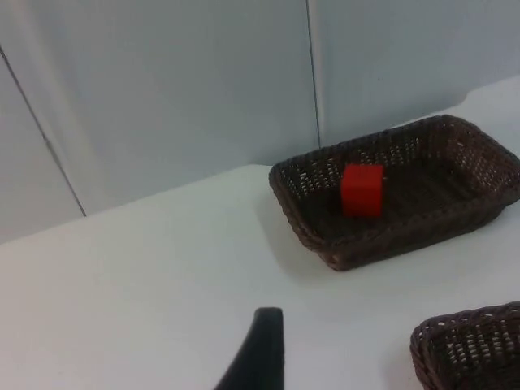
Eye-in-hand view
Teleop here, how wide is the red cube so I can set the jaws? Use centimeters. Just the number.
5.1

